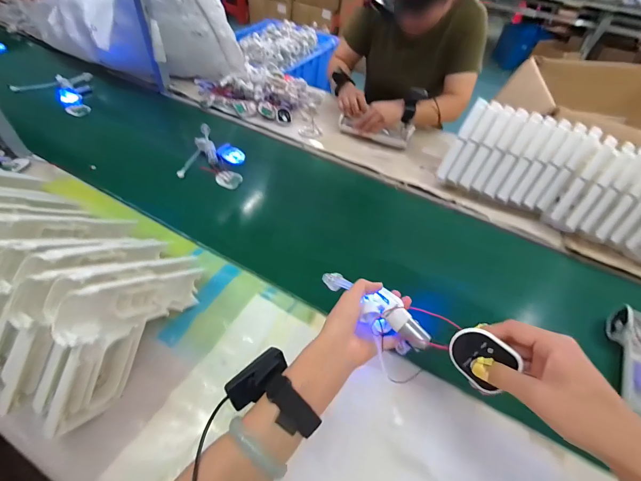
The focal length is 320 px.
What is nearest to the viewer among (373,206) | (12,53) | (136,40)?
(373,206)

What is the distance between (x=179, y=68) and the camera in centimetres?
101.1

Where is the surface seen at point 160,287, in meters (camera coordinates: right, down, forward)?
(-0.215, 0.063, 0.429)

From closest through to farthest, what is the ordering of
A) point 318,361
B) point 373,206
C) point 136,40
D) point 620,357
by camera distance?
point 318,361, point 620,357, point 373,206, point 136,40

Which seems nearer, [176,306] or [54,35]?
[176,306]

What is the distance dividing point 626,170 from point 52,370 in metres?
1.066

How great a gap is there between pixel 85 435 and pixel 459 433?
482 millimetres

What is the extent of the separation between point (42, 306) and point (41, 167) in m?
0.584

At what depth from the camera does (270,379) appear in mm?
332

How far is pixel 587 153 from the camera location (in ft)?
2.314

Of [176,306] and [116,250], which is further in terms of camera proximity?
[176,306]

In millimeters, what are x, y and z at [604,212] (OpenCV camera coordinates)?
(610, -60, 687)

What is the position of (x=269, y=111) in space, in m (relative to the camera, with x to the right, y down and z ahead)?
(-0.152, -0.385, 0.952)

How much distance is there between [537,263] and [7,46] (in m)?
1.765

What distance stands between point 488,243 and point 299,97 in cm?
72.8

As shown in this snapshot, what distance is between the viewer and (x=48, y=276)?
0.358 m

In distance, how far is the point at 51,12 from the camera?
1023 mm

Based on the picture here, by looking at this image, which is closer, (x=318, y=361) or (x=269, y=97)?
(x=318, y=361)

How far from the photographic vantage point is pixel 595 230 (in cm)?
68.6

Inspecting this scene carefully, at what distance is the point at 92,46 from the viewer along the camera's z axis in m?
1.013

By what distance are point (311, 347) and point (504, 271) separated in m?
0.523

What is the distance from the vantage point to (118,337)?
410mm

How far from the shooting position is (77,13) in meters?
1.010
